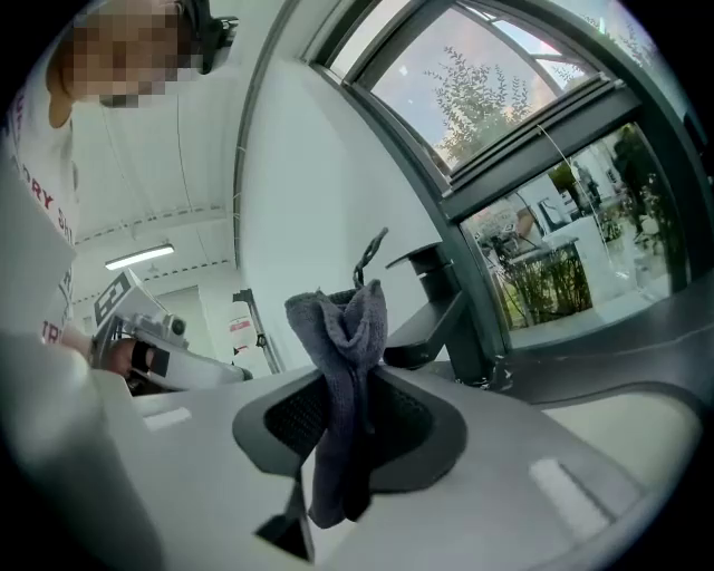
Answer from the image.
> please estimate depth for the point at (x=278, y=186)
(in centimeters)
Around 74.9 centimeters.
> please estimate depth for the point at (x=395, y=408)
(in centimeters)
Around 7.6 centimeters.
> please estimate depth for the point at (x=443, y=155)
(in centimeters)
Around 44.6 centimeters.
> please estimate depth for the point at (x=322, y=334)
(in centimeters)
Around 9.5 centimeters.
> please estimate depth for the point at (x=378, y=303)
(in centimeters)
Around 10.1 centimeters.
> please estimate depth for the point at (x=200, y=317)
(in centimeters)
Around 299.8 centimeters.
